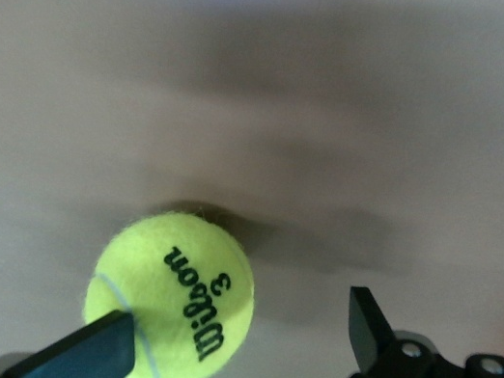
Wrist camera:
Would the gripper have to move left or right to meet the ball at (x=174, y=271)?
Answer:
left
